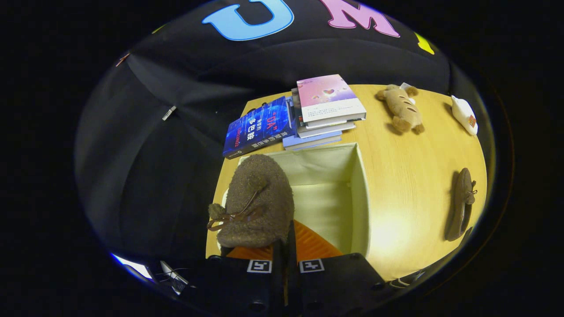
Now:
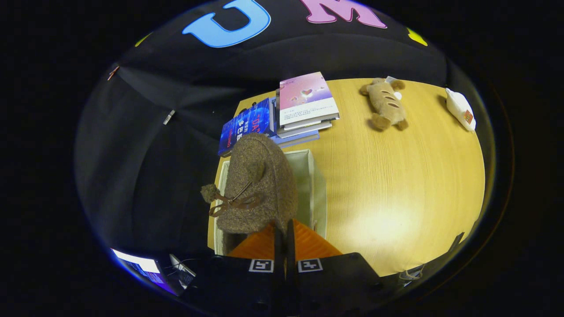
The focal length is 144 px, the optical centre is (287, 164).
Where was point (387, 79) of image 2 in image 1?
[402, 86]
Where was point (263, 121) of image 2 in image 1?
[280, 118]
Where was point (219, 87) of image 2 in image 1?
[226, 85]
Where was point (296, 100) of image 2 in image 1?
[318, 98]
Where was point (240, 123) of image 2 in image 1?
[252, 121]
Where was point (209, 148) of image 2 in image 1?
[209, 149]
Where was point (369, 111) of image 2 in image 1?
[388, 115]
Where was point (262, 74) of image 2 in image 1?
[275, 74]
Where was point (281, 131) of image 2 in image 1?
[302, 130]
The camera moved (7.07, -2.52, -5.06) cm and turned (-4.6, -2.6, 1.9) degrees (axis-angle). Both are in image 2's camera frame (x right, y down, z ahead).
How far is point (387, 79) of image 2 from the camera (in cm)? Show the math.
In image 1: (402, 86)
Lens distortion: too large to triangulate
Depth by eye ~ 31.4 cm
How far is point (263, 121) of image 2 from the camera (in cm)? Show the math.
In image 1: (280, 118)
Lens distortion: too large to triangulate
Depth by eye ~ 44.6 cm
